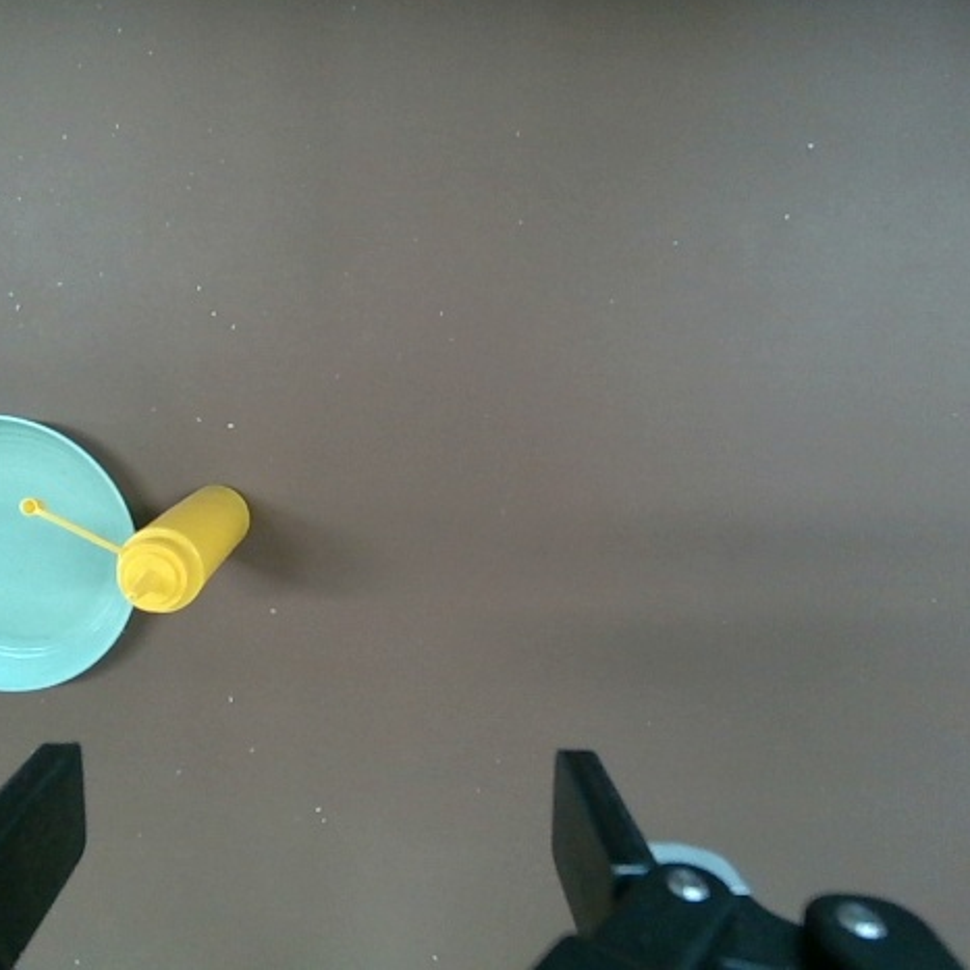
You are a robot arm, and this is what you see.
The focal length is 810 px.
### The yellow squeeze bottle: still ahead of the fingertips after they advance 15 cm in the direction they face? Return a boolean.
True

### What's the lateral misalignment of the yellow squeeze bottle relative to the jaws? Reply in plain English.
Estimate: 9.6 cm left.

